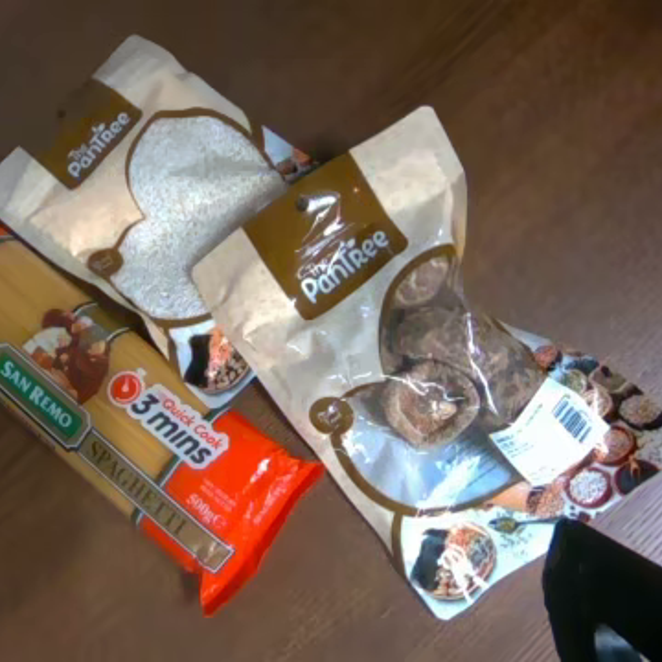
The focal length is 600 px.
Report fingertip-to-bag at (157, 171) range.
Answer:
0.309 metres
